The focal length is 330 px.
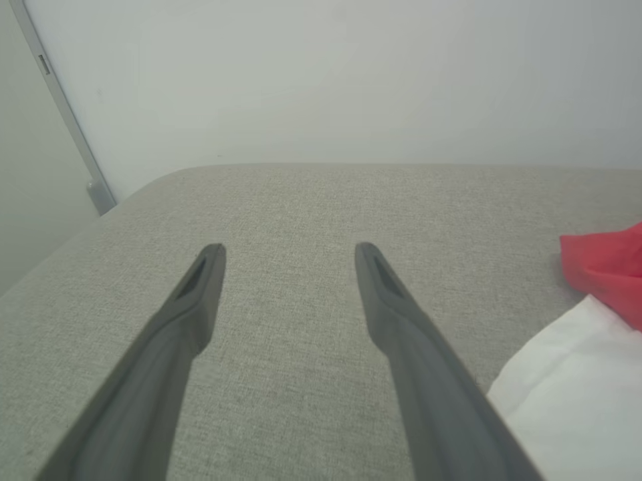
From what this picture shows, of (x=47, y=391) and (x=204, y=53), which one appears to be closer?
(x=47, y=391)

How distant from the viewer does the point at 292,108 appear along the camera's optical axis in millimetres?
588

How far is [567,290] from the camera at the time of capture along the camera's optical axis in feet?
0.715

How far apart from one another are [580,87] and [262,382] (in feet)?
1.957

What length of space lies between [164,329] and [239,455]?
12.1 cm

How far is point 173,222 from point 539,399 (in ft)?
1.085

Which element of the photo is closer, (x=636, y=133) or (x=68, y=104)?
(x=636, y=133)

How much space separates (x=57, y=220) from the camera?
2.250ft

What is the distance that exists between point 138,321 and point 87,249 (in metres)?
0.152

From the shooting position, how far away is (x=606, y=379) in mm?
169

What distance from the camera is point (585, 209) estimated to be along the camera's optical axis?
29.1cm

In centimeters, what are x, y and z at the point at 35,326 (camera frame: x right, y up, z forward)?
(-22.6, -6.8, 24.1)

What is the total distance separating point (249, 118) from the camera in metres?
0.616

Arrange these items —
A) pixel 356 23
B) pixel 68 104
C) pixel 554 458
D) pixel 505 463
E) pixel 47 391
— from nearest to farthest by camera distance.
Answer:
pixel 505 463 → pixel 554 458 → pixel 47 391 → pixel 356 23 → pixel 68 104

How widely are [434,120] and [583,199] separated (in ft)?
0.985

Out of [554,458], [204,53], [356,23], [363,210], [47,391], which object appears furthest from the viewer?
[204,53]

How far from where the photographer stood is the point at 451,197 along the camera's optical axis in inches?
12.87

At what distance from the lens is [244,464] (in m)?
0.156

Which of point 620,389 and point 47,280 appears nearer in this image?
point 620,389

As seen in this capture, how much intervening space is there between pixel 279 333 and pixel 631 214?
31.0cm

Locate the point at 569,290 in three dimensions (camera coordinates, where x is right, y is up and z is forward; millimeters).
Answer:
(162, -32, 218)

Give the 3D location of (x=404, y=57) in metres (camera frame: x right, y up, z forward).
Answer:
(0.130, 0.286, 0.504)

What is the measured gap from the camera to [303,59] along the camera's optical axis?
533mm
